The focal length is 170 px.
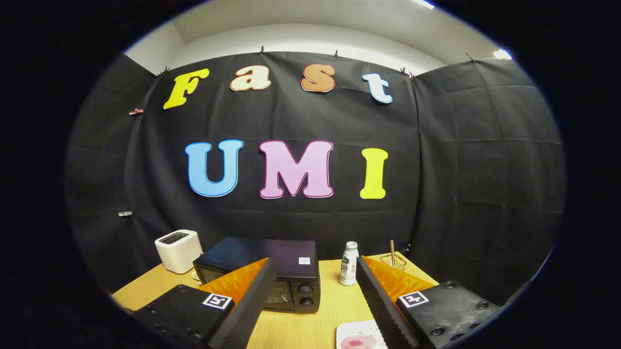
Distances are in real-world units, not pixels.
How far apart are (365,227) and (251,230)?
621 millimetres

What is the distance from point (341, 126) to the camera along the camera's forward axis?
90.1 centimetres

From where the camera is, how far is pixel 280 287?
0.319m

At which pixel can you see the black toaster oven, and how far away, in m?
(287, 273), 0.329 m

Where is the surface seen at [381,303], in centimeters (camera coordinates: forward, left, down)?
(6.3, -3.8, 8.1)

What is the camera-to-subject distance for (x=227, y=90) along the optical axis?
0.806m

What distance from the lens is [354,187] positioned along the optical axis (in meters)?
0.896

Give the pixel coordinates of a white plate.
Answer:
[358, 339]

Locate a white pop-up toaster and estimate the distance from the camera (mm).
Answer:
(178, 250), 456 mm

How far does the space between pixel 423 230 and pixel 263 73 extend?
4.893ft

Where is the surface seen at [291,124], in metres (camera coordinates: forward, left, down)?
(0.859, 0.098, -0.298)

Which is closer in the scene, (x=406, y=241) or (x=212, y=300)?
(x=212, y=300)

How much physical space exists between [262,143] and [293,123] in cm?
19.6

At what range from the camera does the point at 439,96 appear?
0.799 m

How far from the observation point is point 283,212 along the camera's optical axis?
83.1 centimetres

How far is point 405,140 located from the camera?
965 millimetres

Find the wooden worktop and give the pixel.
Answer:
[298,336]

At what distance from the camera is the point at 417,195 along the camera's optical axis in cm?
96.7

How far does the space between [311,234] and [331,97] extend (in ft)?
2.862

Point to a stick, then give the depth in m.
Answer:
[393, 257], 0.533 m

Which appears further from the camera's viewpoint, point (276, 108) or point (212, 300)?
point (276, 108)

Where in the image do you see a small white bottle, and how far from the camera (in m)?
[348, 263], 0.491 m
